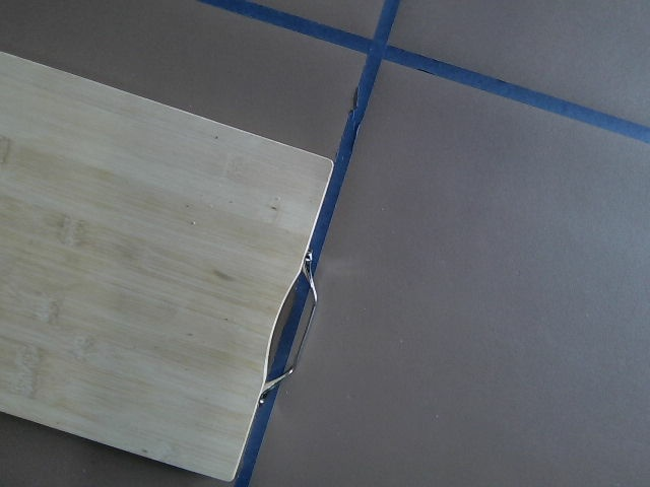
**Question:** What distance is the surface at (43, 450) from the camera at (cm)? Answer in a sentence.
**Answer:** Along the camera's viewing axis, the surface at (43, 450) is 34.5 centimetres out.

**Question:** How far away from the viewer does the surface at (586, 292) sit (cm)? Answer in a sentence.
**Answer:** From the look of it, the surface at (586, 292) is 34.2 centimetres from the camera.

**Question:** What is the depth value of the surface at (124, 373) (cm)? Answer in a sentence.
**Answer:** Relative to the camera, the surface at (124, 373) sits at a depth of 33.3 centimetres.

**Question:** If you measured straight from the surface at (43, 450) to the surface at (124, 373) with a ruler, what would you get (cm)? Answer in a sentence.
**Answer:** In the real scene, the surface at (43, 450) and the surface at (124, 373) are separated by 9.1 centimetres, point to point.

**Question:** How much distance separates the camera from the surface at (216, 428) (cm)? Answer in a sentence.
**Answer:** The distance from the camera to the surface at (216, 428) is 33.6 centimetres.

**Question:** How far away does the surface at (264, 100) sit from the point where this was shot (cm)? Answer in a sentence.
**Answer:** Along the camera's viewing axis, the surface at (264, 100) is 33.2 centimetres out.

